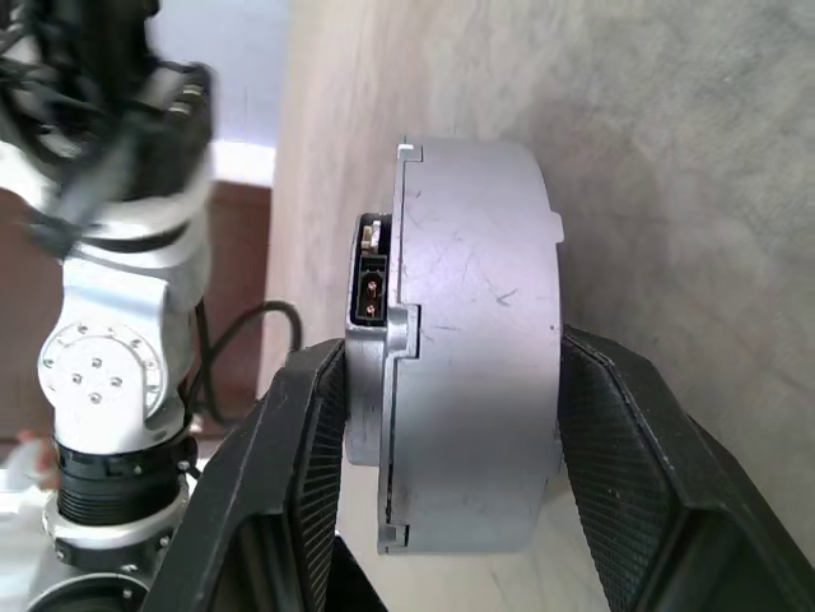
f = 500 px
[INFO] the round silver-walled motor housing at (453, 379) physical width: 3.7 cm
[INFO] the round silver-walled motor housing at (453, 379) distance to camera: 8.0 cm
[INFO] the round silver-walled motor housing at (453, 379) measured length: 8.3 cm
